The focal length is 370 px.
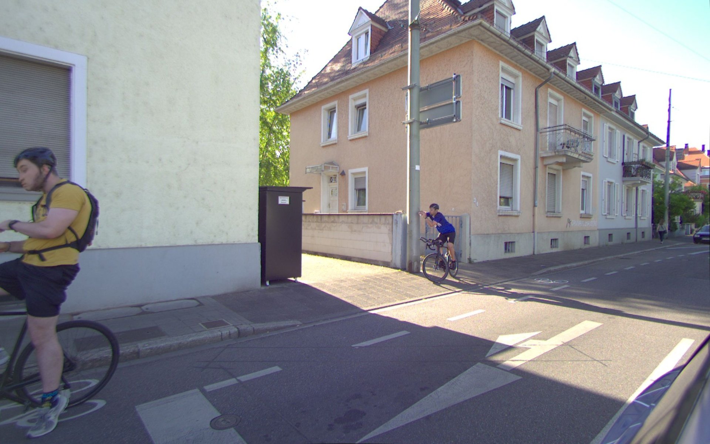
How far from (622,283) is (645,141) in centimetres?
2362

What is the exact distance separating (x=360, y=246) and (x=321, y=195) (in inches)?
311

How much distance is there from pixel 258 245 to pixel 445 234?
477 cm

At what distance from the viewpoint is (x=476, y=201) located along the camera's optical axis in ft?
40.3

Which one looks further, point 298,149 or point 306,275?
point 298,149

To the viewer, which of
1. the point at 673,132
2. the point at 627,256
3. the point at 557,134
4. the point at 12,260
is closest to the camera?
the point at 12,260

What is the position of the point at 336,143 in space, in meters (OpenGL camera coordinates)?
(-0.65, 3.45, -17.62)

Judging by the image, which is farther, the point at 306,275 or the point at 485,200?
the point at 485,200

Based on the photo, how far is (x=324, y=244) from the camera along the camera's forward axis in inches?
497

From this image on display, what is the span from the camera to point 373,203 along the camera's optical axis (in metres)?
15.7

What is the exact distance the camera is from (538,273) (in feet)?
34.7

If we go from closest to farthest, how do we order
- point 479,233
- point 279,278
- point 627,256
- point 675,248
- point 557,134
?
point 279,278 < point 479,233 < point 627,256 < point 557,134 < point 675,248

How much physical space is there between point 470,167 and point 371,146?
16.1ft

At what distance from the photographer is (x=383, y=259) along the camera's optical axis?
10.4 m

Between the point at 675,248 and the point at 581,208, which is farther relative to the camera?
the point at 675,248

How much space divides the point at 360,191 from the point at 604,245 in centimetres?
1363

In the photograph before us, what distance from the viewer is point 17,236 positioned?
277 centimetres

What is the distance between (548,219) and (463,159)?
6197 millimetres

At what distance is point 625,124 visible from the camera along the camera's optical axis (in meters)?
23.1

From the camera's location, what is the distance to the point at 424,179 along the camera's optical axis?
1361cm

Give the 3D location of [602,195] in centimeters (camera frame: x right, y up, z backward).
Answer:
(1412, 119, -2052)

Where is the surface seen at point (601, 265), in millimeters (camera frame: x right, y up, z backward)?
(8554, -1550, -12518)

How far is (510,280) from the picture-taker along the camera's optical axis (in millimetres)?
9399
